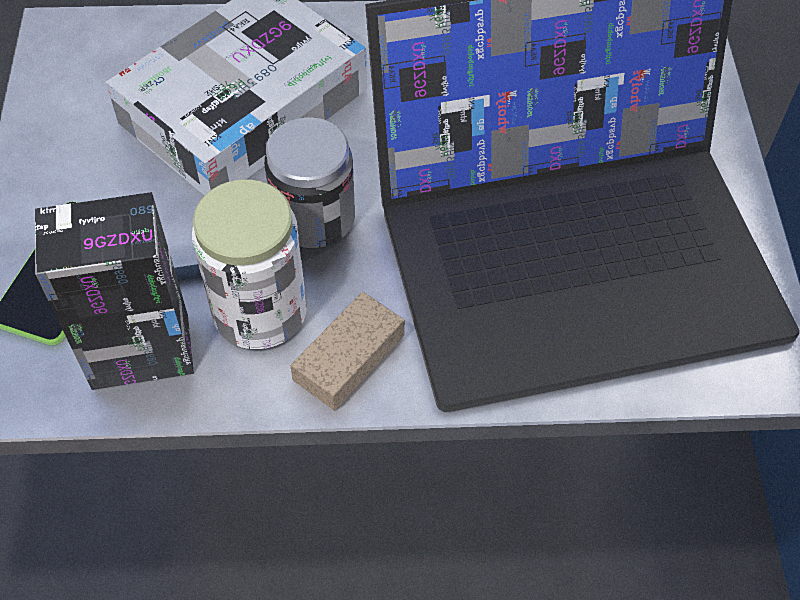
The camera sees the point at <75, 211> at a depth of 0.846 meters.
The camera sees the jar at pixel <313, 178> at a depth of 0.968 meters.
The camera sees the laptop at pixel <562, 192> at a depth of 1.083 meters.
